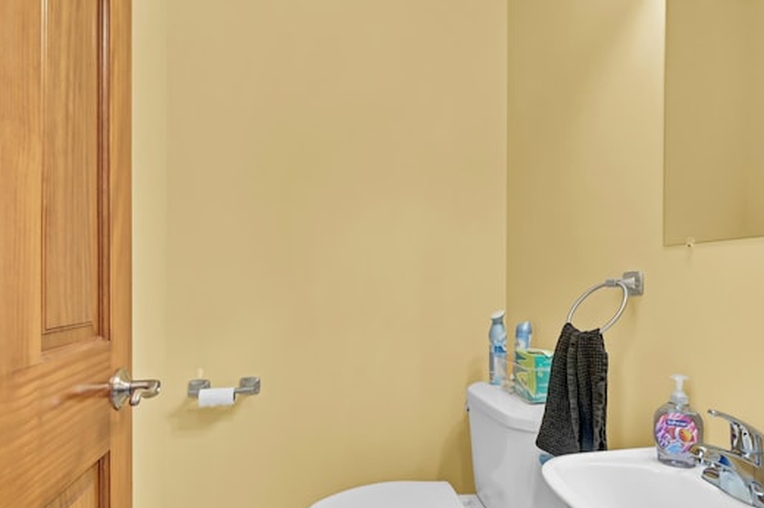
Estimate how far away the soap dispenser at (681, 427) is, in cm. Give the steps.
Opposite edges: (678, 373), (678, 467)
Real span: about 17.4 cm
Apparent span = 467 - 373 = 94 px
Focal length: about 530 px
Distance from the camera = focal length * real span / apparent span = 530 * 17.4 / 94 = 98.1 cm
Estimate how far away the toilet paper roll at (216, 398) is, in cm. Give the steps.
Opposite edges: (197, 398), (235, 396)
Real span: about 11.6 cm
Apparent span = sqrt((235 - 197)^2 + (398 - 396)^2) = 38 px
Distance from the camera = focal length * real span / apparent span = 530 * 11.6 / 38 = 161.8 cm
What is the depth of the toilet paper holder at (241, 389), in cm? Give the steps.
Opposite edges: (187, 389), (260, 384)
Real span: about 23.0 cm
Apparent span = sqrt((260 - 187)^2 + (389 - 384)^2) = 73 px
Distance from the camera = focal length * real span / apparent span = 530 * 23.0 / 73 = 167.0 cm
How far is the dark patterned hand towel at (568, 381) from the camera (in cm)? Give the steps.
Opposite edges: (569, 322), (567, 454)
Real span: about 28.9 cm
Apparent span = sqrt((569 - 567)^2 + (454 - 322)^2) = 132 px
Distance from the camera = focal length * real span / apparent span = 530 * 28.9 / 132 = 116.0 cm
